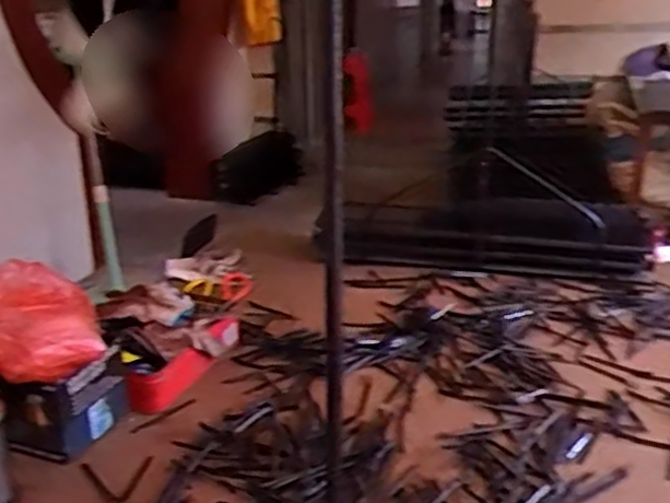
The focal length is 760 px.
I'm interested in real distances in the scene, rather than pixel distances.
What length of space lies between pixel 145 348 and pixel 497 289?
64.6 cm

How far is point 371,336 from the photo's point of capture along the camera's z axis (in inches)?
45.19

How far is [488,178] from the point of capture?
137.1 centimetres

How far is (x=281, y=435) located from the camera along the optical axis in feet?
3.019

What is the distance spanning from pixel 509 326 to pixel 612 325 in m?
0.174

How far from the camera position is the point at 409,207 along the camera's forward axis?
4.809ft

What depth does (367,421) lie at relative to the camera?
95.8 centimetres

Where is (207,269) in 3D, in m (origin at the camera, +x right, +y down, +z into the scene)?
(-0.233, 0.033, 1.377)

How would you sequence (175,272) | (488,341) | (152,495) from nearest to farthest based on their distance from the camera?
1. (152,495)
2. (488,341)
3. (175,272)

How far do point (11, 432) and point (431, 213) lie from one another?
84.8 cm

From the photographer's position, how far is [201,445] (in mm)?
892

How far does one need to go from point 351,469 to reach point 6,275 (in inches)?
17.43

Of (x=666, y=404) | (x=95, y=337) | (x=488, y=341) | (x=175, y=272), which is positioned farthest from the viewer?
(x=175, y=272)

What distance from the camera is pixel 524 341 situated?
45.23 inches

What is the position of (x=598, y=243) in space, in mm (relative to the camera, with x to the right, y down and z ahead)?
(470, -15, 1379)

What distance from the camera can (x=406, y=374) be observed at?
3.482ft

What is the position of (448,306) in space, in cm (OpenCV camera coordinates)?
(18.6, 9.1, 125.4)

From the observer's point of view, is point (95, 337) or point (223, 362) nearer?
point (95, 337)

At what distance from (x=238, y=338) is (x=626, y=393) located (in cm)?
55.8

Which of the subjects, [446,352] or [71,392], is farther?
[446,352]

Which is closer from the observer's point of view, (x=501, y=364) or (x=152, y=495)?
(x=152, y=495)

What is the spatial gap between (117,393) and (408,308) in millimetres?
513

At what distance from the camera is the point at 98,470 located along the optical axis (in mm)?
859
